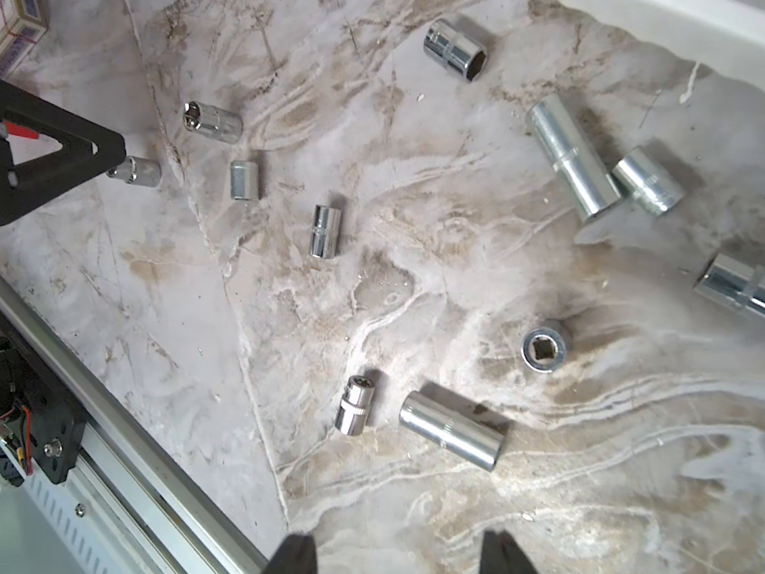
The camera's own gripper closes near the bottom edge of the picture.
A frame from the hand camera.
Input: tcp to the storage box at [745, 21] along the approach axis, how far
I need it in centimeters. No need to be exact. Format: JSON
Output: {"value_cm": 6}
Input: Find the gripper displacement, left-right and up-down in the camera view, that aligns it with the storage box at [745, 21]. I need it in centimeters. No need to be exact. Format: JSON Use signs: + is right and up.
Output: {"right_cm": 8, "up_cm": 9}
